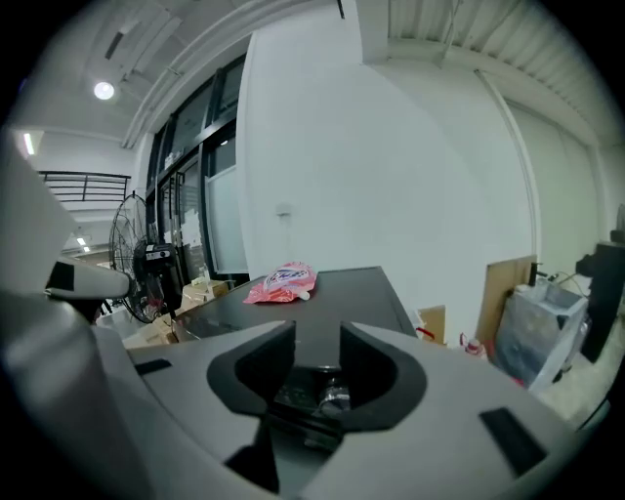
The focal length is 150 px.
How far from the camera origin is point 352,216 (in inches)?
33.26

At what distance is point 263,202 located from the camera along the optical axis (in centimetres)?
100.1

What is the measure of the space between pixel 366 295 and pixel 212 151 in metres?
2.486

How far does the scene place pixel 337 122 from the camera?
78.3cm

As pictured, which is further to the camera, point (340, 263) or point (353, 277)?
point (340, 263)

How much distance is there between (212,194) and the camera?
156.3 centimetres

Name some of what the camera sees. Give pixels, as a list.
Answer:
- small silver dial (334,395)

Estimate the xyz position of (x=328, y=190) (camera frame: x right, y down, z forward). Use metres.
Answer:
(0.078, -0.364, 0.863)

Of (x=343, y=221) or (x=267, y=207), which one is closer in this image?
(x=343, y=221)

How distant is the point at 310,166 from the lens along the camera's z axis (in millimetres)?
875

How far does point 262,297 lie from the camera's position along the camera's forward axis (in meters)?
0.411

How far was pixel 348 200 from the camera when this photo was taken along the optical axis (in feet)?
2.754

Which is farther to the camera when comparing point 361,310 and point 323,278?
point 323,278

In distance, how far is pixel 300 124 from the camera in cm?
84.9

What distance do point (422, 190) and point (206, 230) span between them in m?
2.170

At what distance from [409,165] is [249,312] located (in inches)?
41.12

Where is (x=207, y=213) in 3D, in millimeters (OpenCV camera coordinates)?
(-1366, -467, 1585)

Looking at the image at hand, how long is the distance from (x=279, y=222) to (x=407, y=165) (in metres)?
0.886
